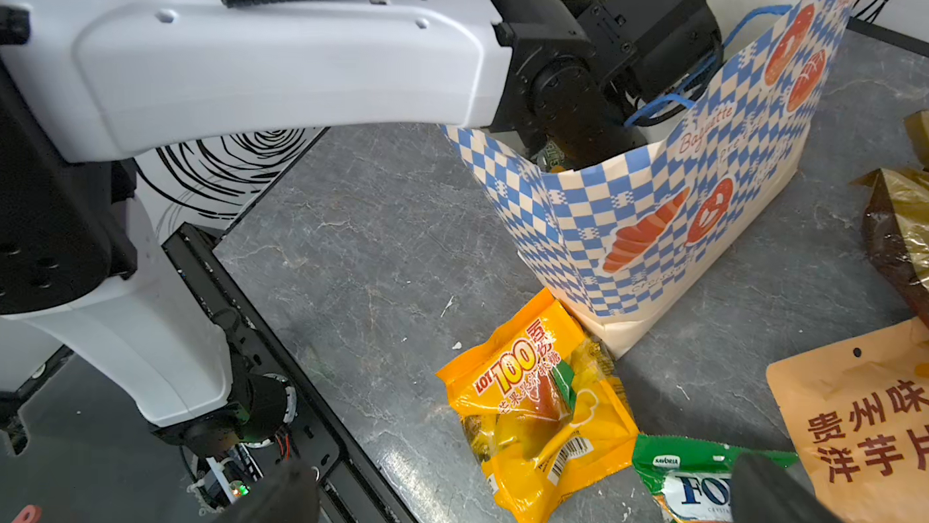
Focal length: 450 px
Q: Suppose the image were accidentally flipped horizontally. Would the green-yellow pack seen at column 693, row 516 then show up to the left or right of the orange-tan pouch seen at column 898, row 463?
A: right
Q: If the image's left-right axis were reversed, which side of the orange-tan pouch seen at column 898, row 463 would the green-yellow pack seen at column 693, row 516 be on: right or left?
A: right
